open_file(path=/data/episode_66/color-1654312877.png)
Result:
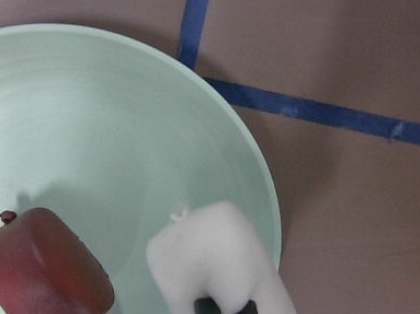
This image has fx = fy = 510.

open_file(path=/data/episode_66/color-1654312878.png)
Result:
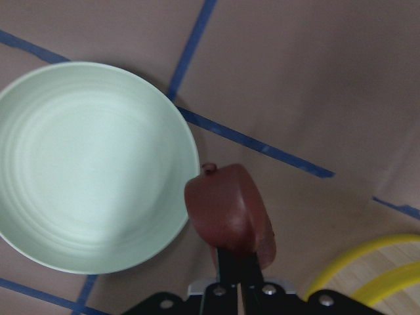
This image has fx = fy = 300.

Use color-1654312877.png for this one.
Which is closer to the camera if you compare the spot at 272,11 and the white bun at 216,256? white bun at 216,256
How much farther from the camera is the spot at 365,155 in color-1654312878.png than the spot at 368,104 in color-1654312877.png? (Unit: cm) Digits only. 5.7
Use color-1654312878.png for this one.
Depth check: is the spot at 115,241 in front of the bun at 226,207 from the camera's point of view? No.
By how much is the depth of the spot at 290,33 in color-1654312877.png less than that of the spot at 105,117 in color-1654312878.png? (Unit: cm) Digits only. 4.3
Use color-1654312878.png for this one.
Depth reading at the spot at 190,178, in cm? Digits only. 28.7
